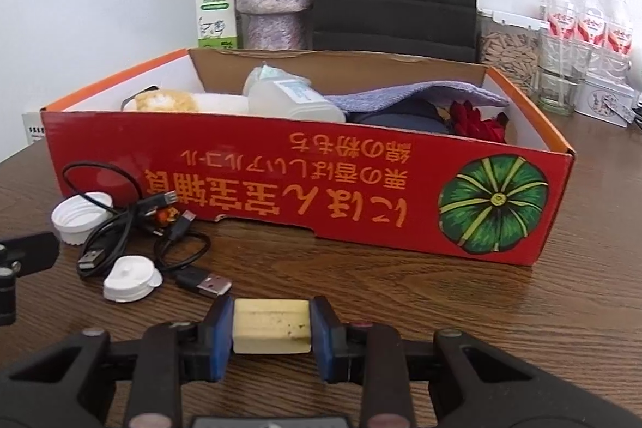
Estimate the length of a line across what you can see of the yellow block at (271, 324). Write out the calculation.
True span ≈ 1.9 cm
Endpoints: (271, 299), (271, 354)
Span in the image = 354 − 299 = 55 px
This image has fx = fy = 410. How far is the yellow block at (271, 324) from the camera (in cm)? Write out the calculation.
Depth = focal length × true span ÷ span in the image = 410 × 1.9 ÷ 55 = 14.2 cm
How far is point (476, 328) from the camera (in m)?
0.169
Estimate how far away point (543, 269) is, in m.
0.200
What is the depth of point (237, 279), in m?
0.209
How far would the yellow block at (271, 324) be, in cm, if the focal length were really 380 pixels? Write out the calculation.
Depth = focal length × true span ÷ span in the image = 380 × 1.9 ÷ 55 = 13.1 cm
